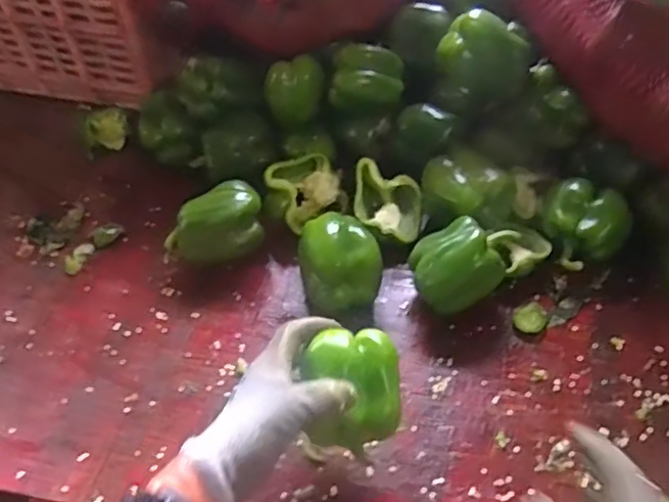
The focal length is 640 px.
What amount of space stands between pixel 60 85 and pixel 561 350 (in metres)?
0.721

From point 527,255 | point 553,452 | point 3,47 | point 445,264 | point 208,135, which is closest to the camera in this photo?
point 553,452

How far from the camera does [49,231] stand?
0.713 m

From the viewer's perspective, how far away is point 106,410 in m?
0.564

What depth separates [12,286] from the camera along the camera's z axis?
0.669 meters

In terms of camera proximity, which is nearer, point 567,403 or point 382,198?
point 567,403

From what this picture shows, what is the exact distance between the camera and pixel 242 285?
66.8cm

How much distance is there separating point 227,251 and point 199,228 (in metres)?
0.035

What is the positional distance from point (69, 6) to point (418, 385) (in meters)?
0.609

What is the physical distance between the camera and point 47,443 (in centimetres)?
54.5

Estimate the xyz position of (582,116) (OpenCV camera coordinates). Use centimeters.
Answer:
(26.2, -14.2, 67.2)

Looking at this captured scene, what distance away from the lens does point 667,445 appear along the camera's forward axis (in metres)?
0.535

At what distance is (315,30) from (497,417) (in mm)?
447

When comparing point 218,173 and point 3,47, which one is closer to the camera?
point 218,173

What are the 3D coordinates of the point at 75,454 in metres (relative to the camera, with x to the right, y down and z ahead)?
(-0.218, 0.171, 0.534)

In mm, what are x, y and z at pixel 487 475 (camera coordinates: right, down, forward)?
(126, 185, 519)

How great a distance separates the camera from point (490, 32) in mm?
657

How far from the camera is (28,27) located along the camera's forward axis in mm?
810

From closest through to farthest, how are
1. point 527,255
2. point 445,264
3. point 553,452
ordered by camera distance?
point 553,452, point 445,264, point 527,255

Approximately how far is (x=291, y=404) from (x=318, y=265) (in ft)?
0.694

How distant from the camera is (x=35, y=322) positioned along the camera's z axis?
63.7 cm

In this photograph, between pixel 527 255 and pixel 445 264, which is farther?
pixel 527 255

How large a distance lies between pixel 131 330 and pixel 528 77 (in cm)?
48.4
